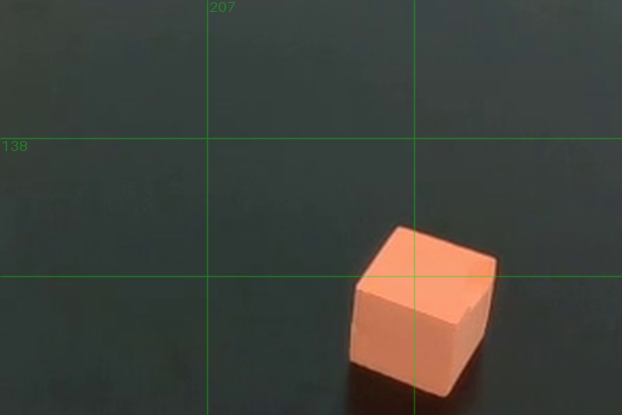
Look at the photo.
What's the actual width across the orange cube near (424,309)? ~4.8 cm
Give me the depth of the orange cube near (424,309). ~41.8 cm
